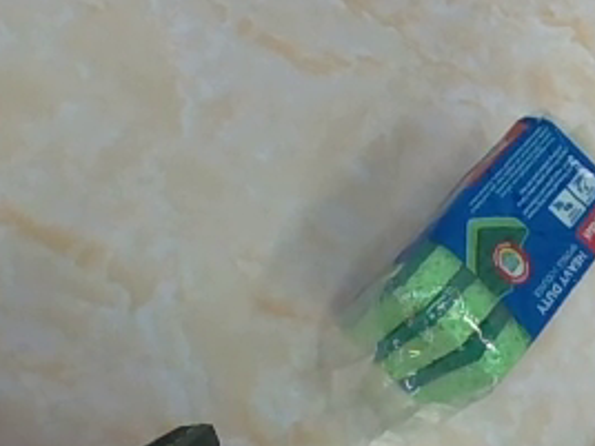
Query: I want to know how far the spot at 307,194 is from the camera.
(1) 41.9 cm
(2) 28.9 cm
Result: (1) 41.9 cm
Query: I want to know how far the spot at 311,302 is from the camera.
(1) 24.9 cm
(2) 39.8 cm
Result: (2) 39.8 cm
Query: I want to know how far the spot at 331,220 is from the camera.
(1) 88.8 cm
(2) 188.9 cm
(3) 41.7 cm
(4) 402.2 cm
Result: (3) 41.7 cm
